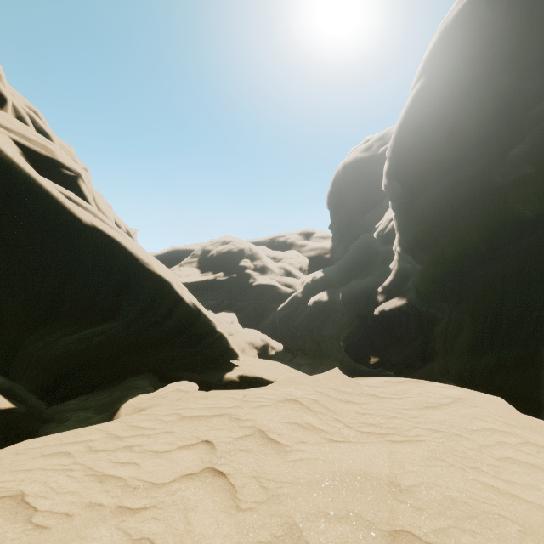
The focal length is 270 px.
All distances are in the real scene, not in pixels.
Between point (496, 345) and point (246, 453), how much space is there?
68.1ft

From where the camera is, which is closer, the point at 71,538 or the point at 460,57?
the point at 71,538

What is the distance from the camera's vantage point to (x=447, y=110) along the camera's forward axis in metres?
21.8

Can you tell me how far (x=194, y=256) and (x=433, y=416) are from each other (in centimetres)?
6194

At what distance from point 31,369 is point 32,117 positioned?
33.9ft

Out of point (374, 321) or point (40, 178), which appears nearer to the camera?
point (40, 178)

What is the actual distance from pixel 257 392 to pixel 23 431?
299 inches

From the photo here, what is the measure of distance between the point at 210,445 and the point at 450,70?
2867 cm

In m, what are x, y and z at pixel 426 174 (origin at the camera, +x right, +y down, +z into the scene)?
(14.19, -8.95, 25.02)

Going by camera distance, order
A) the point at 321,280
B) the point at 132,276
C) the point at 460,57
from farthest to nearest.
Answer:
the point at 321,280 > the point at 460,57 > the point at 132,276

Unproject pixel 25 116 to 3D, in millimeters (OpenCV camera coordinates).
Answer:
(-10157, -6438, 11227)

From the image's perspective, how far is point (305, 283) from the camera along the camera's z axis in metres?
61.8

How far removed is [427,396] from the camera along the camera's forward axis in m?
3.81

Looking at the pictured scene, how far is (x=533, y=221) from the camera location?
17.0 metres

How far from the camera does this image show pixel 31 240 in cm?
743

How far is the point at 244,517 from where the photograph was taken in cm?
167

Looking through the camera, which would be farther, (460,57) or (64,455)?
(460,57)

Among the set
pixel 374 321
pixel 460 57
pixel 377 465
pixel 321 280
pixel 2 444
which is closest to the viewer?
pixel 377 465

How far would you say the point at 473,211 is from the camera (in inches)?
784

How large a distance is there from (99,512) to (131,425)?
1212 millimetres

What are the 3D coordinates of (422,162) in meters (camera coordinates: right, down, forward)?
(14.00, -10.13, 25.23)

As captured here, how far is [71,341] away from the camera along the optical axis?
10.0 metres

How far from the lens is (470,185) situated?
2031cm
